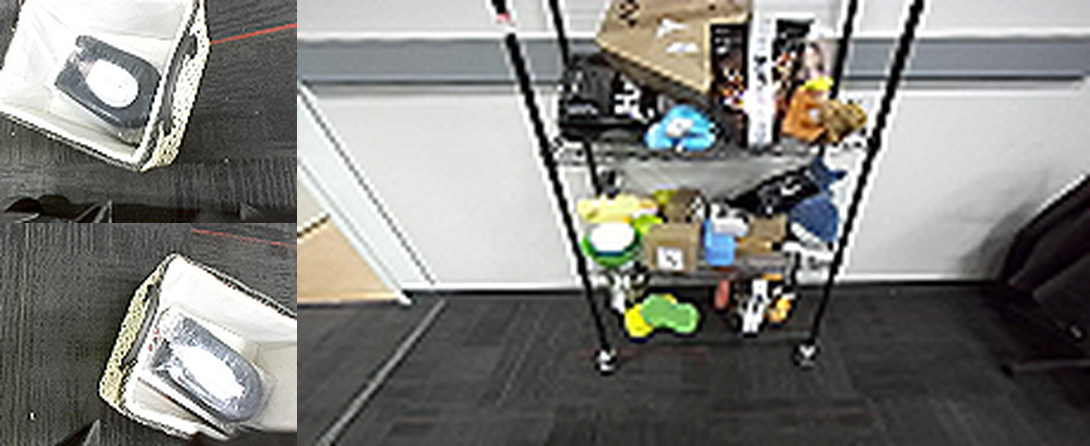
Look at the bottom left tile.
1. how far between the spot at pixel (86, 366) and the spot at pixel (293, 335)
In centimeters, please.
45.2 centimeters
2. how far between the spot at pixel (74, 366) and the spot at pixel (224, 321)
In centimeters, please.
36.4 centimeters
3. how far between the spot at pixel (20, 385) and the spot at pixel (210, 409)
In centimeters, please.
40.0 centimeters
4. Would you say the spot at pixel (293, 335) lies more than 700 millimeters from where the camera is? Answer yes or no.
no
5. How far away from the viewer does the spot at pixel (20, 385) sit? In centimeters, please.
40.6 centimeters
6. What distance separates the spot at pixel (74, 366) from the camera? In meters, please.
0.451 meters
